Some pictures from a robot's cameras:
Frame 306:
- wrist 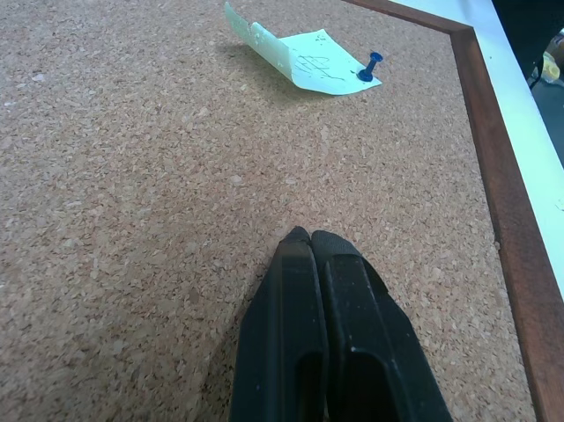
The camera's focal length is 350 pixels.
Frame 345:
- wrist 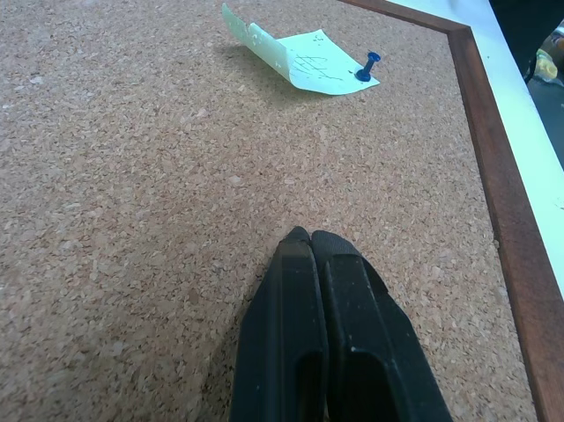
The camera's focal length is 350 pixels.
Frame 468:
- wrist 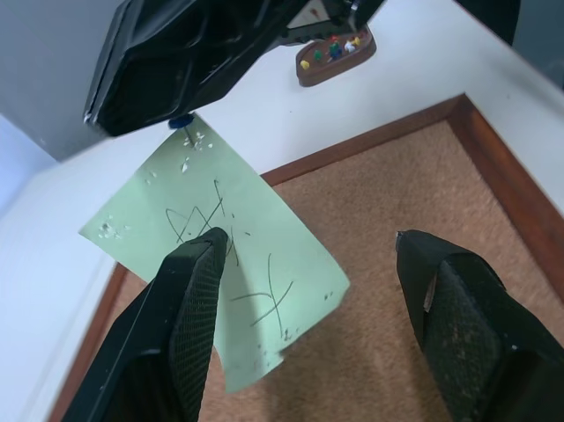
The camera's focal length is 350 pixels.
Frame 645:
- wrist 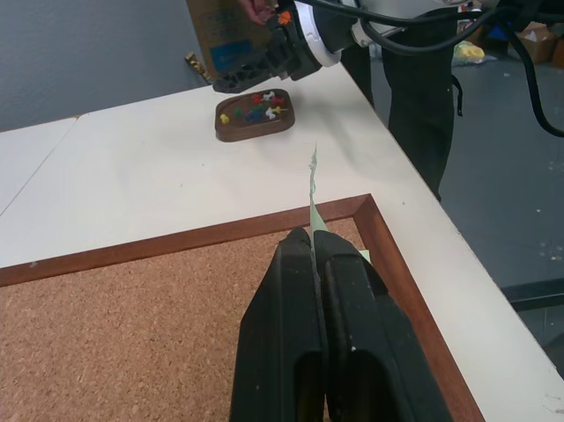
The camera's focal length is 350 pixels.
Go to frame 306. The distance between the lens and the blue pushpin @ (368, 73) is 17.0cm.
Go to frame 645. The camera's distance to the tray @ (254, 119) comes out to 37.4cm.
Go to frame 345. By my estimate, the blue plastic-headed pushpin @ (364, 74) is 17.0cm from the camera.
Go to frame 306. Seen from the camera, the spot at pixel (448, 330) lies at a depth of 10.0cm.
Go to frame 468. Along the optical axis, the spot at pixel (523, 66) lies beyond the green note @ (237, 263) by 11.6cm.
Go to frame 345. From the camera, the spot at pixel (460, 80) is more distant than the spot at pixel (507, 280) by 7.9cm.
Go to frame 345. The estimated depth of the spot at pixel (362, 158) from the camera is 13.7cm.
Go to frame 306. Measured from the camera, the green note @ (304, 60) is 17.2cm away.
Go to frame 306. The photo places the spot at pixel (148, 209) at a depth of 10.3cm.
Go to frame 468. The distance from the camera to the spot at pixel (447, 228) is 16.9cm.
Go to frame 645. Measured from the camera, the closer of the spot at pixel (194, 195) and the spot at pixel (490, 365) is the spot at pixel (490, 365).
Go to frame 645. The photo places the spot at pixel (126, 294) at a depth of 21.9cm.
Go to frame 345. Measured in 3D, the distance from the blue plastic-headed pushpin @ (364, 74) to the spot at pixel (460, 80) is 6.5cm.
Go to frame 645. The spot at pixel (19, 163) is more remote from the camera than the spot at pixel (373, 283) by 36.2cm.
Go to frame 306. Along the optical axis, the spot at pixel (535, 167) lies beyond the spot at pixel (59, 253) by 8.6cm.
